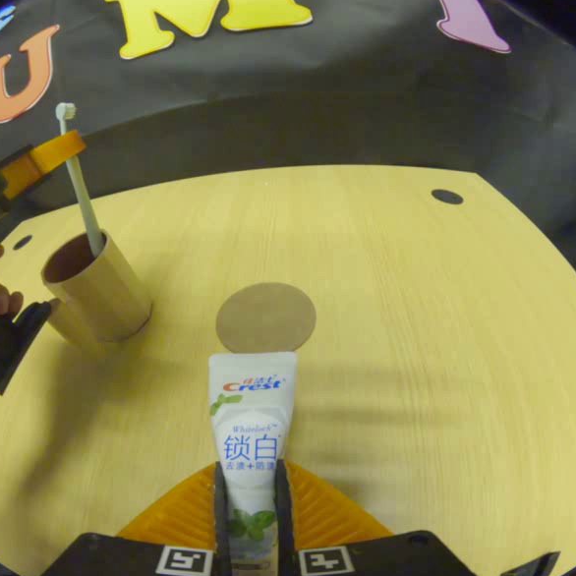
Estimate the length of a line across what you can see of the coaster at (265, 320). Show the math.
Real size ≈ 9.6 cm
Edges: (216, 317), (315, 317)
Size in pixels = 315 - 216 = 99 px
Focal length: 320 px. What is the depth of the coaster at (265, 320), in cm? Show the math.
Depth = focal length × real size / size in pixels = 320 × 9.6 / 99 = 31.0 cm
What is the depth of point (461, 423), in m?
0.206
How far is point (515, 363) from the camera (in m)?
0.224
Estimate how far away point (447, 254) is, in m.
0.324
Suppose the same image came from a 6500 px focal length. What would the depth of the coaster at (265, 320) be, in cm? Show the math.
Depth = focal length × real size / size in pixels = 6500 × 9.6 / 99 = 630.3 cm
